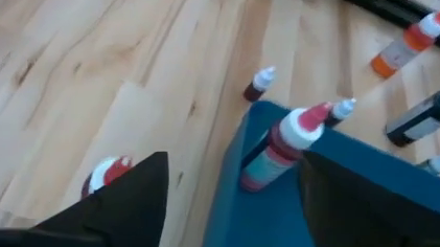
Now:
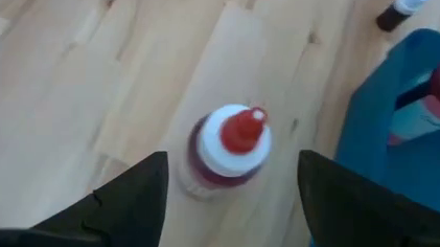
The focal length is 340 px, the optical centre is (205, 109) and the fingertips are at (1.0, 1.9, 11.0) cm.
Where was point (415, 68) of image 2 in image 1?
[262, 129]
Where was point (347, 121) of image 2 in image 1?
[221, 172]
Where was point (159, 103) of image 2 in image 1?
[63, 164]
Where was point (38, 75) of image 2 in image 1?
out of view
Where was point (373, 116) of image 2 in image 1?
[232, 165]
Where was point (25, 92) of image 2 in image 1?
out of view
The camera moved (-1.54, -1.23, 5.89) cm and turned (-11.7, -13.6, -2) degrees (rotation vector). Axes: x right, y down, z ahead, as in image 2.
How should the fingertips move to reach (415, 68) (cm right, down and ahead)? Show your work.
Match in image 1: (262, 129)
Lens distortion: small
Without the rotation = (262, 129) rotated by (11.7, 13.6, 2) degrees = (352, 61)
Parallax in x = 352 − 415 = -63 px
Pixels from centre = 352 − 205 = 147 px
Depth = (focal length × move right − pixels from centre × move ahead) / parallax = (340 × (-1.54) − 147 × 5.89) / (-63) = (-523.6 − 865.83) / (-63) = -1389.43 / (-63) = 22.1 cm
Right of the camera ≈ 13.8 cm
Down from the camera ≈ -2.7 cm
From the fingertips = (right, down, depth) − fingertips = (13.8, -2.7, 22.1) − (1.0, 1.9, 11.0) = (12.8, -4.6, 11.1) cm
Is that point where the fingertips would close? no
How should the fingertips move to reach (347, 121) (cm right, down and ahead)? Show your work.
Match in image 1: (221, 172)
Lens distortion: small
Without the rotation = (221, 172) rotated by (11.7, 13.6, 2) degrees = (303, 105)
Parallax in x = 303 − 347 = -44 px
Pixels from centre = 303 − 205 = 98 px
Depth = (focal length × move right − pixels from centre × move ahead) / parallax = (340 × (-1.54) − 98 × 5.89) / (-44) = (-523.6 − 577.22) / (-44) = -1100.82 / (-44) = 25.0 cm
Right of the camera = (x − centre x) × depth / focal length = (347 − 205) × 25.0 / 340 = 10.4 cm
Down from the camera = (y − centre y) × depth / focal length = (121 − 109) × 25.0 / 340 = 0.9 cm
From the fingertips = (right, down, depth) − fingertips = (10.4, 0.9, 25.0) − (1.0, 1.9, 11.0) = (9.4, -1.0, 14.0) cm
Is that point where the fingertips would close? no
